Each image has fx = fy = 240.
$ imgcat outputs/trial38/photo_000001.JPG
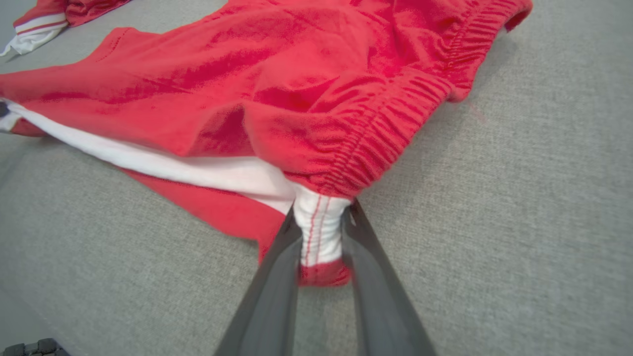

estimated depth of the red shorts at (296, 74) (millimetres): 117
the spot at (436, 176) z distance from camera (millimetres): 107
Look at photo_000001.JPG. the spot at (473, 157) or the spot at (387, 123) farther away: spot at (473, 157)
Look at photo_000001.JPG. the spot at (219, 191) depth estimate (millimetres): 123
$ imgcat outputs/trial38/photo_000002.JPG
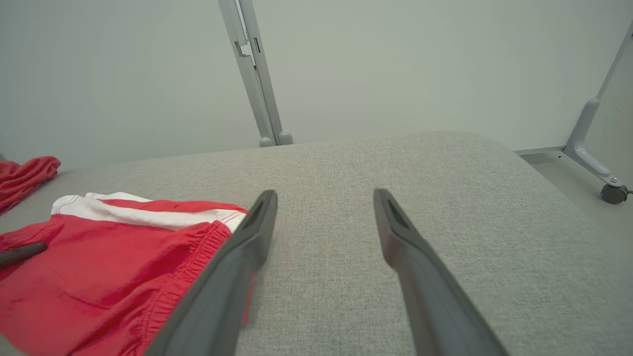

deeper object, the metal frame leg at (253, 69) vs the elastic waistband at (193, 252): metal frame leg
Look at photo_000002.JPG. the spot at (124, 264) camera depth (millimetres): 221
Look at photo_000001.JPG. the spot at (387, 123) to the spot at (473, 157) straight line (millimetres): 54
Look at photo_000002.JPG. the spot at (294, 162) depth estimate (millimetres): 351
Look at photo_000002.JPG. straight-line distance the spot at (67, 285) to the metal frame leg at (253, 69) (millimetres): 558
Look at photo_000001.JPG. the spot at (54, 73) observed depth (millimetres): 164
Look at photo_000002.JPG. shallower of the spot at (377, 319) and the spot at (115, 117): spot at (377, 319)
